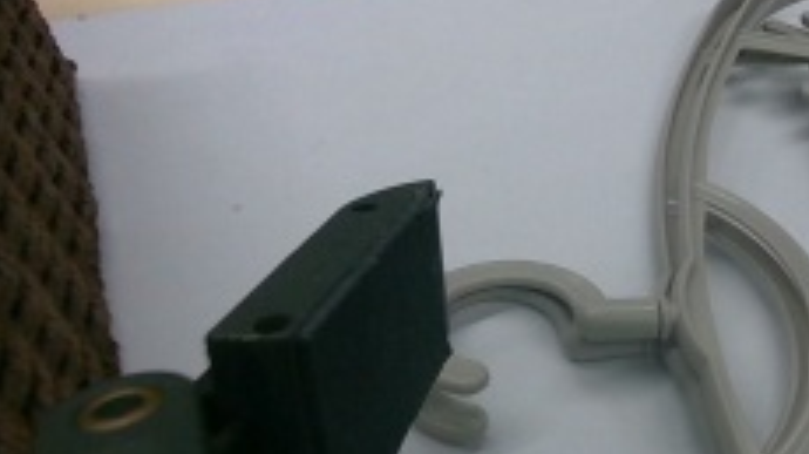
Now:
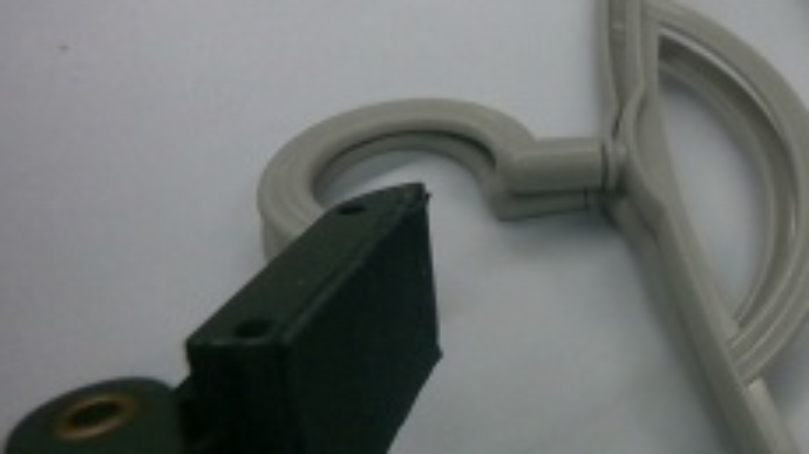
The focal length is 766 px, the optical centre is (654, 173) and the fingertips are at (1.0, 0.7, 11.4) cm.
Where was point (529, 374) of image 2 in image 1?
out of view
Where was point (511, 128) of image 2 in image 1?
[587, 288]
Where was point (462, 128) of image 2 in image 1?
[547, 286]
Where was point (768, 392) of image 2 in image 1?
out of view
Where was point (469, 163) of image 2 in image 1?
[551, 314]
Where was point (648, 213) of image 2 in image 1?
[694, 361]
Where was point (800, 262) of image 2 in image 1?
out of view
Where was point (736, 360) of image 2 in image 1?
out of view
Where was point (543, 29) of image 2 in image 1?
[611, 204]
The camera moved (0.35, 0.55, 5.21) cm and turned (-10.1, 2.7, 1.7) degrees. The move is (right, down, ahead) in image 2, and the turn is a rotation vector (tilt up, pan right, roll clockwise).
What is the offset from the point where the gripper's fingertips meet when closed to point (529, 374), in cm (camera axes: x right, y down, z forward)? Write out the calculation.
Same point in image 1: out of view, so can't triangulate
Depth by eye ~ 17.4 cm
Right of the camera = (x - centre x) * depth / focal length = (529 - 654) * 17.4 / 766 = -2.8 cm
Down from the camera = (y - centre y) * depth / focal length = (374 - 173) * 17.4 / 766 = 4.6 cm
From the fingertips = (right, down, depth) - fingertips = (-2.8, 4.6, 17.4) - (1.0, 0.7, 11.4) = (-3.8, 3.9, 6.0) cm
Between the fingers? no
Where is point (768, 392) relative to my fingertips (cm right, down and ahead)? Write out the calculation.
Same point in image 1: out of view, so can't triangulate
Depth by eye ~ 17.0 cm
Right of the camera = (x - centre x) * depth / focal length = (768 - 654) * 17.0 / 766 = 2.5 cm
Down from the camera = (y - centre y) * depth / focal length = (392 - 173) * 17.0 / 766 = 4.9 cm
From the fingertips = (right, down, depth) - fingertips = (2.5, 4.9, 17.0) - (1.0, 0.7, 11.4) = (1.5, 4.2, 5.6) cm
Between the fingers? no
